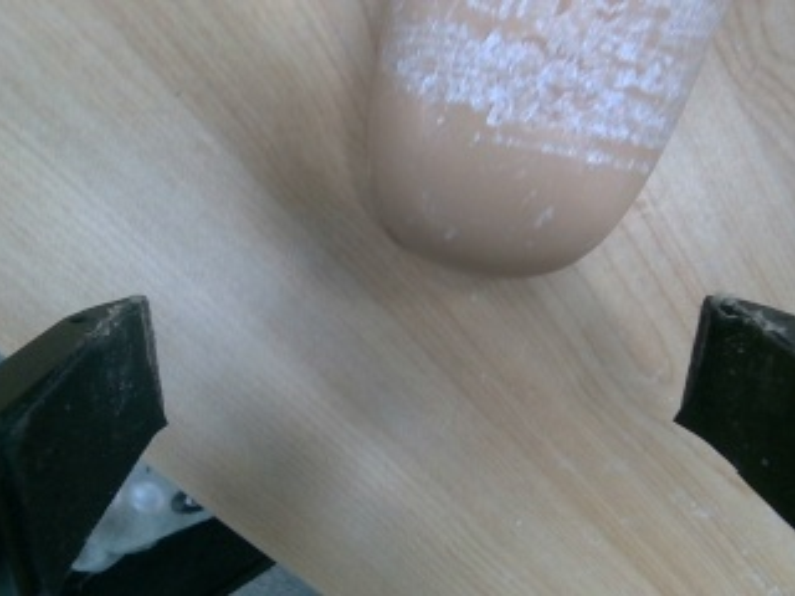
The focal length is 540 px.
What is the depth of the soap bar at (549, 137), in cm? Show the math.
True span ≈ 5.5 cm
Edges: (371, 137), (669, 137)
Span in pixels = 669 - 371 = 298 px
Depth = focal length × true span / span in pixels = 540 × 5.5 / 298 = 10.0 cm
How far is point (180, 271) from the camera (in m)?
0.13
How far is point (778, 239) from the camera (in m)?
0.13
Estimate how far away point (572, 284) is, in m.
0.13
